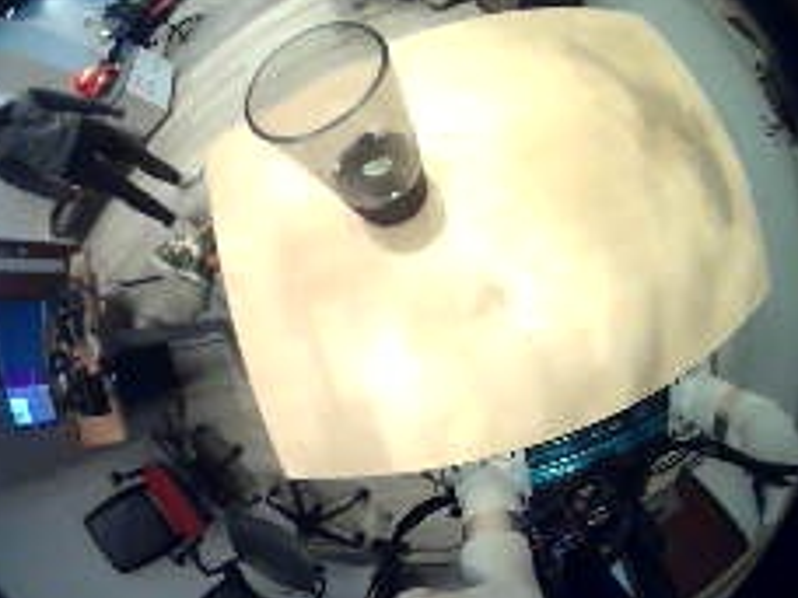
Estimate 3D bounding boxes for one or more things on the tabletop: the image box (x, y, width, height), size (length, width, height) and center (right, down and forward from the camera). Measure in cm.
- clear glass cup: [245, 21, 182, 203]; [16.3, 11.8, 25.2]; [-4.1, -17.8, 26.7] cm

